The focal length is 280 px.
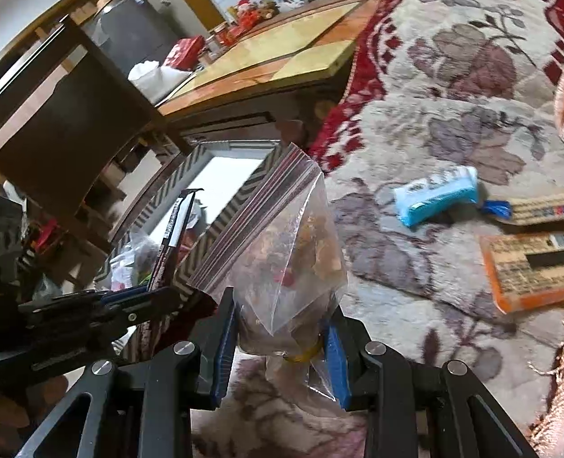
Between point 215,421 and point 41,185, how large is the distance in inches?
22.78

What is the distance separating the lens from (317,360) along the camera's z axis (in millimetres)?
100

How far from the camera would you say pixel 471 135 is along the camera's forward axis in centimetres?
25.5

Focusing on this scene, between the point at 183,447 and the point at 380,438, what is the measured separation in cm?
4.2

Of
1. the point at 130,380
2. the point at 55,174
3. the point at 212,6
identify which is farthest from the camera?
the point at 212,6

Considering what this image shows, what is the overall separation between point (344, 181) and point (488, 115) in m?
0.208

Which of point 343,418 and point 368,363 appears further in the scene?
point 343,418

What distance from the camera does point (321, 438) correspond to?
16.2 cm

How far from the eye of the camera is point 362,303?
21.4 centimetres

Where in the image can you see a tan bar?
(552,206)

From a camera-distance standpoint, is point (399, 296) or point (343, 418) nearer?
point (343, 418)

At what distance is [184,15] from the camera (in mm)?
2159

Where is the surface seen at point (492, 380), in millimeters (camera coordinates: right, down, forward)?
(149, 106, 131)

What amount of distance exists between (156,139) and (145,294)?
4.838 ft

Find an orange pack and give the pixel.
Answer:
[538, 272]

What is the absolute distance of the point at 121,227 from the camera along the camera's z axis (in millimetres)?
572

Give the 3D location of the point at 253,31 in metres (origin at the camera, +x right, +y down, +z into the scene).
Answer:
(-0.195, -1.383, 1.588)

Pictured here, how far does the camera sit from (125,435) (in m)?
0.051

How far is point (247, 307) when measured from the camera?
100 millimetres

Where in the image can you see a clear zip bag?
(290, 252)
